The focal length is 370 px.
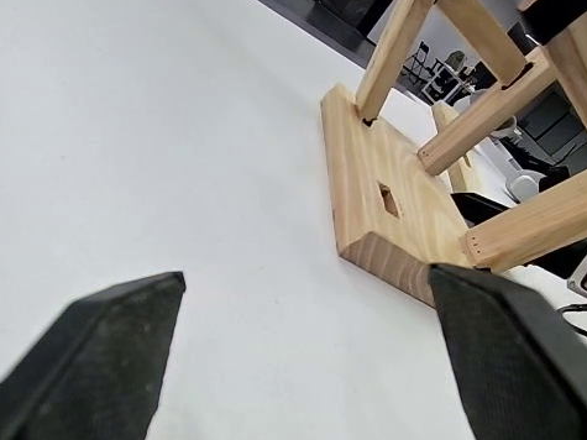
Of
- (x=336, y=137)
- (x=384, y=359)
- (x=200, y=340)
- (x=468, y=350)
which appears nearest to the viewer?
(x=468, y=350)

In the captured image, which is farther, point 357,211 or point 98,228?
point 357,211

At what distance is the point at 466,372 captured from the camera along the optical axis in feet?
0.25

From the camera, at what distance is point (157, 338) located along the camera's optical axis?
0.08 metres

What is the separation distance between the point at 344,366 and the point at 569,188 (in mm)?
212

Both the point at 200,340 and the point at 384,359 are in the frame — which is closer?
the point at 200,340

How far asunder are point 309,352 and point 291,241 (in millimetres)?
67

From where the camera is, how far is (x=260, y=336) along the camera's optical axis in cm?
14.0

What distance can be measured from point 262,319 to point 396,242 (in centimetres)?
10.3

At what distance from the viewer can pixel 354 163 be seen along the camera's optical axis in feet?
0.88

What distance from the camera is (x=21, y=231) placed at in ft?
0.38

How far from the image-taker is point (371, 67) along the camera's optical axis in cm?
33.9

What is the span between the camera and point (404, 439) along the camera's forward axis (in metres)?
0.15

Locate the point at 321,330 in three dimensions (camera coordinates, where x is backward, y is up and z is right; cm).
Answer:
(-16.4, -5.0, 1.3)

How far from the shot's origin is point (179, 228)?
0.16 m

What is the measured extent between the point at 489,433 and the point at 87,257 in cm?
12.1

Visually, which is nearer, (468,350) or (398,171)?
(468,350)

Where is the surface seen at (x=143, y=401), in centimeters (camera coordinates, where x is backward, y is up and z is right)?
(-7.3, -3.7, -3.1)

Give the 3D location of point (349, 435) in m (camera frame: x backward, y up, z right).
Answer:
(-0.131, -0.080, 0.021)

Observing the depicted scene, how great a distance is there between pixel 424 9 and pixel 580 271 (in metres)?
0.25

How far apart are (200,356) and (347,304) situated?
9.4 centimetres

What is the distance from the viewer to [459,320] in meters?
0.08

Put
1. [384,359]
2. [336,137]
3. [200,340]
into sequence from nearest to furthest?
1. [200,340]
2. [384,359]
3. [336,137]
